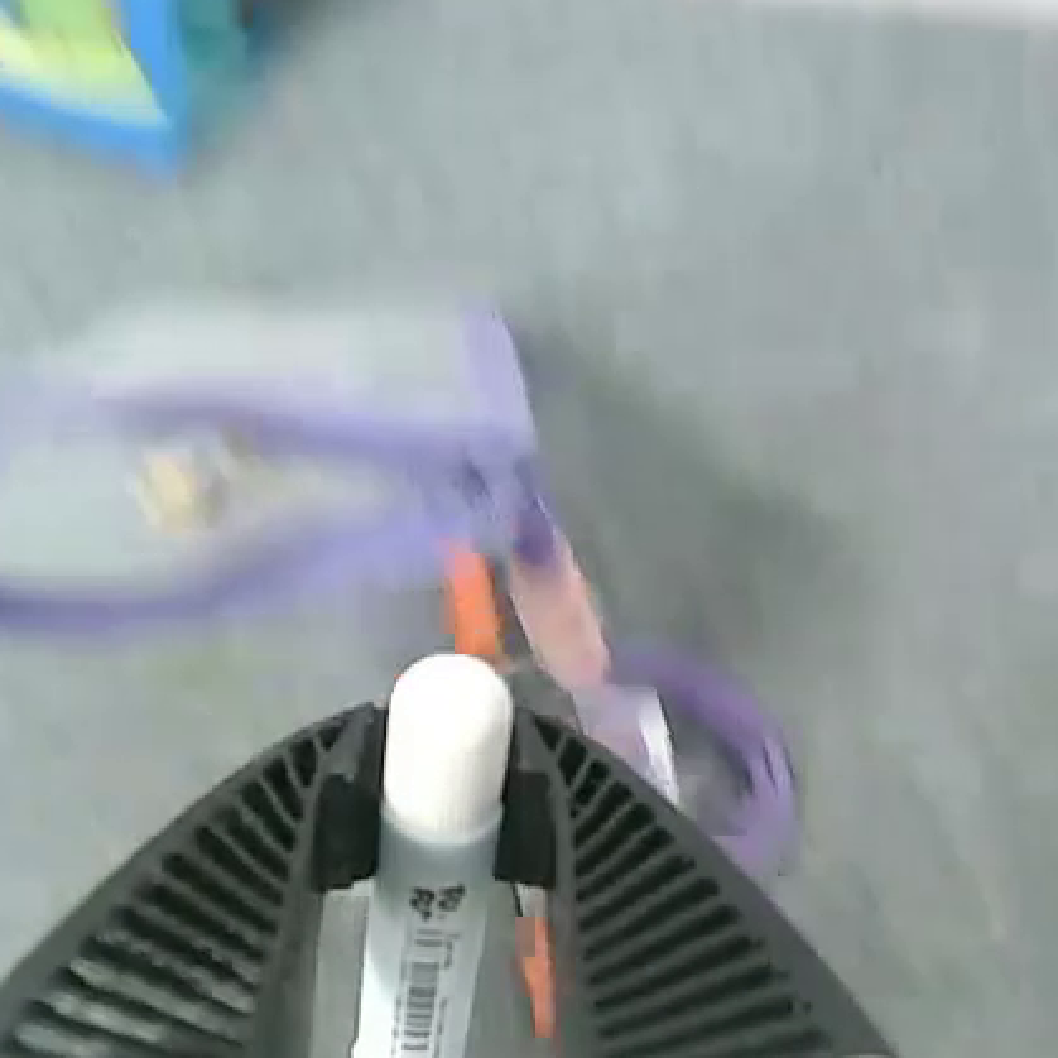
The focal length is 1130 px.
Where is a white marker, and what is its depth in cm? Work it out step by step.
Position in the image: (440, 768)
Opposite edges: (369, 902), (485, 915)
Span in pixels = sqrt((485 - 369)^2 + (915 - 902)^2) = 117 px
Real span: about 1.3 cm
Distance = focal length * real span / span in pixels = 1130 * 1.3 / 117 = 12.6 cm
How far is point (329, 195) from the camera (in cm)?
45.4
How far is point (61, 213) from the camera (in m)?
0.493
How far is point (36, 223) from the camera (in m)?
0.494
